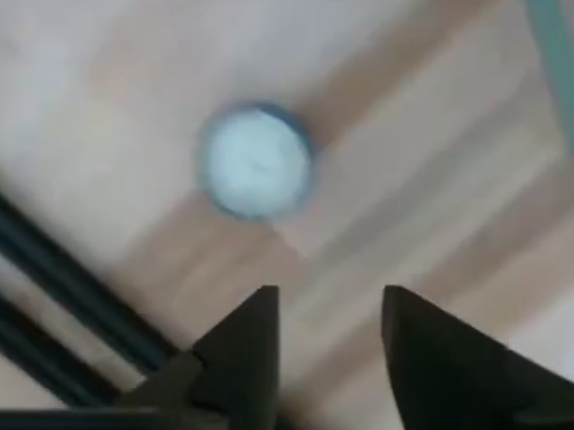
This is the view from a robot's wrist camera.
Input: To aim at the small blue-rimmed white candle cup, where should the TCP go, across and up or down, in inches? Return JSON. Count right and up as positive.
Output: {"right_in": -1.1, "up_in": 0.0}
Input: In the direction the fingers point, how far is the small blue-rimmed white candle cup ahead of the jaws, in inches? Return JSON.
Output: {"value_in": 7.2}
